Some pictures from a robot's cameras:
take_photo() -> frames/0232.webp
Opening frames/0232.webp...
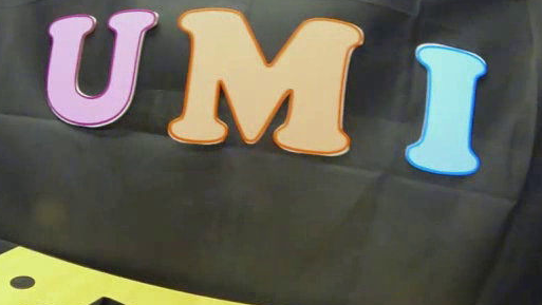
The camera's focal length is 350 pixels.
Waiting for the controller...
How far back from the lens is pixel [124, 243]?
about 68.8cm
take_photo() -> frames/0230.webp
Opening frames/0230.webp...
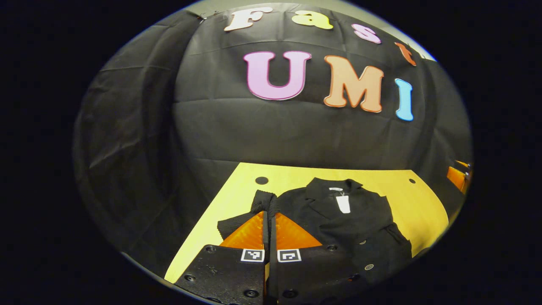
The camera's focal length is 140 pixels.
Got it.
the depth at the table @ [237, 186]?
about 45.5cm
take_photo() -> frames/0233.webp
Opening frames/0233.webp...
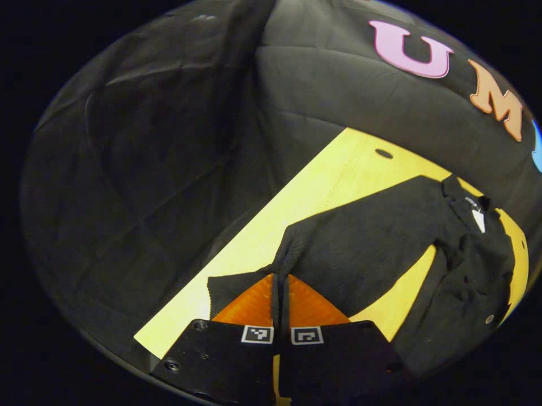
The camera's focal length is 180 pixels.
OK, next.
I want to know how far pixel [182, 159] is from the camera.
about 41.4cm
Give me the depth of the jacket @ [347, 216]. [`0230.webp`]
about 27.2cm
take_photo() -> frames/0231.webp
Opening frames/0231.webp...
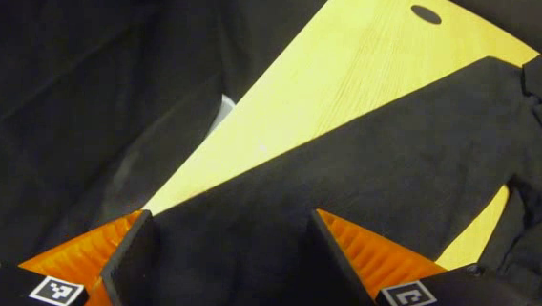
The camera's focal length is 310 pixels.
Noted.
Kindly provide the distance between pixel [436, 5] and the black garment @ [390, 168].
about 39.9cm
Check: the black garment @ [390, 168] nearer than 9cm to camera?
no
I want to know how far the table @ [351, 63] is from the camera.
about 26.1cm
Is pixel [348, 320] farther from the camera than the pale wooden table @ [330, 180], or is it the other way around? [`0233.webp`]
the pale wooden table @ [330, 180]
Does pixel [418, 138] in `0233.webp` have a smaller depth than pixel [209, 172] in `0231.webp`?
no
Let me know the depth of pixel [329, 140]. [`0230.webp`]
about 59.8cm
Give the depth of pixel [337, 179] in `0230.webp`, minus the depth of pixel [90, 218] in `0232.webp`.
-18.8cm
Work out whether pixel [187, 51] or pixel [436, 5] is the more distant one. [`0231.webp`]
pixel [187, 51]
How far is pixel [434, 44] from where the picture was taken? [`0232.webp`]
about 62.4cm
